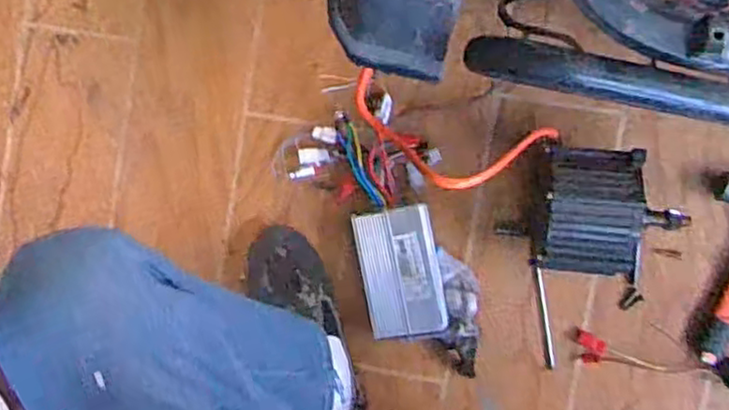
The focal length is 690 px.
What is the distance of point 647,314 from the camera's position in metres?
0.802

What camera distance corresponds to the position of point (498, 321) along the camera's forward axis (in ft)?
2.729

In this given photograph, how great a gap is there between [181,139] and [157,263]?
39.7 centimetres

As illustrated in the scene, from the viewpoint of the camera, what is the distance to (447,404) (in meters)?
0.834

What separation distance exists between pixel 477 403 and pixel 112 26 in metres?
0.641

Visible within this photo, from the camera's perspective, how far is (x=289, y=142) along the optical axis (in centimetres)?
83.5

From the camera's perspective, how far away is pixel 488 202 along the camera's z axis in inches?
31.97

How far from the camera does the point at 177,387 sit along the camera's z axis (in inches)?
19.15

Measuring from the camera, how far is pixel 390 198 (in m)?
0.804

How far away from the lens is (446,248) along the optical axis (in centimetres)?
82.6

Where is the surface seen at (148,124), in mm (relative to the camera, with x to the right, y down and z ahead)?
(-268, -100, 860)

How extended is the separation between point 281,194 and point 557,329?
1.190ft

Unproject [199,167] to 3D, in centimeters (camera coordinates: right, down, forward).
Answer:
(-20.3, -4.7, 85.4)

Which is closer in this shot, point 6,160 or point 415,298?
point 415,298

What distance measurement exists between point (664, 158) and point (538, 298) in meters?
0.212

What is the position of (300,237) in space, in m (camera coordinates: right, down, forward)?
(-0.076, 0.038, 0.821)

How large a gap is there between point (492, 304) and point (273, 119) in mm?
345

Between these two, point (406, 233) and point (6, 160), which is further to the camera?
point (6, 160)

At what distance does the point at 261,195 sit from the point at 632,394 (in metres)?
0.497

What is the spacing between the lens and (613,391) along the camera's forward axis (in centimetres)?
81.3
